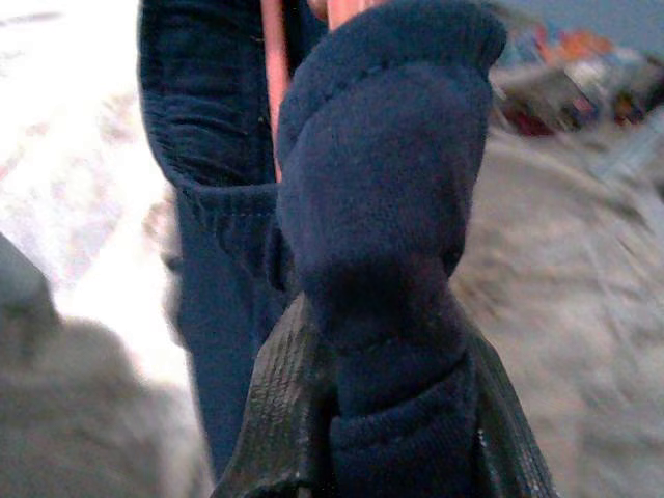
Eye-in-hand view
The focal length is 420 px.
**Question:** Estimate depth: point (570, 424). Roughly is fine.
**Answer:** 897 millimetres

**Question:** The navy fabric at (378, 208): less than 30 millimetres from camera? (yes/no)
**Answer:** No

